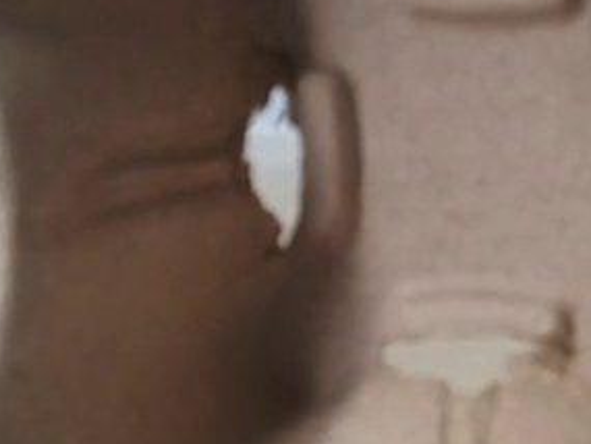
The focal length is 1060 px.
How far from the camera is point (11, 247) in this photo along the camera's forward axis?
0.087 metres

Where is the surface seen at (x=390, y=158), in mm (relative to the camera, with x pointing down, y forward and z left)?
(-7, 109, -10)

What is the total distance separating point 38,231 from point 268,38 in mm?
32

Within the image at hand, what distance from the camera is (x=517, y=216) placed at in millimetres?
107

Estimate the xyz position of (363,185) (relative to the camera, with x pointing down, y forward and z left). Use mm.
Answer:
(-4, 111, -7)

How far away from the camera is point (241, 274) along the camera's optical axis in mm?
112

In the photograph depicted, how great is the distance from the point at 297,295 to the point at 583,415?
0.110 ft

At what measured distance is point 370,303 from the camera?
115 millimetres

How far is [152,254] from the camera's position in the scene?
10.2cm

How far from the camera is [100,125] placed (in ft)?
0.314

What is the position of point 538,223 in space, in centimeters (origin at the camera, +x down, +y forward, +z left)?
(0.0, 10.7, -2.5)

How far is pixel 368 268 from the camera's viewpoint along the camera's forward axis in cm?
11.4

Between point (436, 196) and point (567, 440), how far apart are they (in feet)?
0.094

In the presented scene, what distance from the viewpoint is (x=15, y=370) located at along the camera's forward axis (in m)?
0.090

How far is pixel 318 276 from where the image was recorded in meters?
0.115
